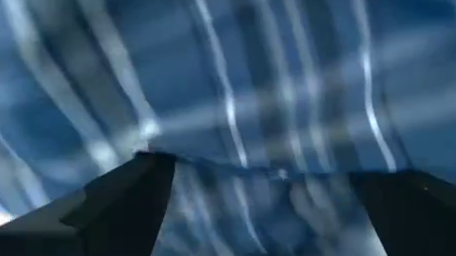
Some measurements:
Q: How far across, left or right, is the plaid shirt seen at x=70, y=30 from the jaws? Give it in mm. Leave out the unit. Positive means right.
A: -58
